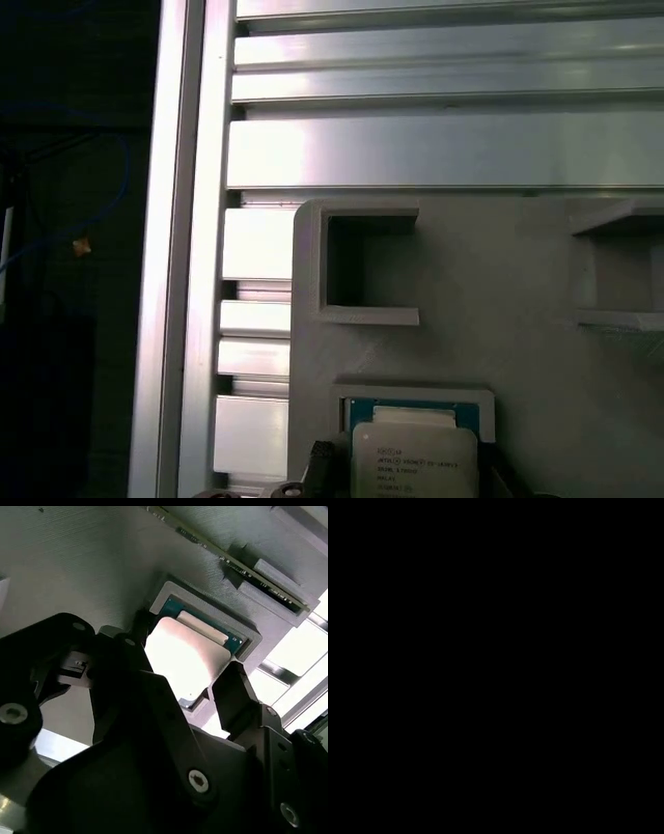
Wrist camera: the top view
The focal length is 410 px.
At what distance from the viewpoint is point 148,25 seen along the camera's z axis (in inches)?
44.58

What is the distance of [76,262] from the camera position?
3.560 ft

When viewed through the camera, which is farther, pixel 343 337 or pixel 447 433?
pixel 343 337

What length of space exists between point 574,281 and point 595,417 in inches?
1.97

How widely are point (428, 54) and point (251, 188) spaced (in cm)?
9.6

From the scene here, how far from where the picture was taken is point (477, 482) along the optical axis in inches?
5.38

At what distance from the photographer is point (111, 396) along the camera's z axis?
103.9cm

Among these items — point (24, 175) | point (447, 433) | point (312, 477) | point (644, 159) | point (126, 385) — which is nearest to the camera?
point (312, 477)

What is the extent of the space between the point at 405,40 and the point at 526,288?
116 mm

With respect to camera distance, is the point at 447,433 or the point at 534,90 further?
the point at 534,90

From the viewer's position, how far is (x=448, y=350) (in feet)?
0.513

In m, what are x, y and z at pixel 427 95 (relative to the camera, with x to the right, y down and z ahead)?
(0.041, -0.068, 0.174)

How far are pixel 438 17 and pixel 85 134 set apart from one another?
121.4 cm

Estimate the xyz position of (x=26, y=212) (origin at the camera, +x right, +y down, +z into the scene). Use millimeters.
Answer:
(-838, -115, 1112)

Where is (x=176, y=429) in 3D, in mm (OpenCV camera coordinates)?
(-67, 75, 174)

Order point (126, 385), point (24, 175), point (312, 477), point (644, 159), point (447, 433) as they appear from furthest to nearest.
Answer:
point (24, 175) → point (126, 385) → point (644, 159) → point (447, 433) → point (312, 477)

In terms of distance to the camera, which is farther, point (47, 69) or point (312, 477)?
point (47, 69)

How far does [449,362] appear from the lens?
0.512 feet

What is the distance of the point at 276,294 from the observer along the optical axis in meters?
0.174

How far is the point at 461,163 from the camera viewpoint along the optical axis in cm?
16.9

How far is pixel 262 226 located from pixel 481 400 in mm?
109

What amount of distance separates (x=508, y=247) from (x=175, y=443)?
0.524 feet

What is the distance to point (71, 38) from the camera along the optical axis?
1158mm
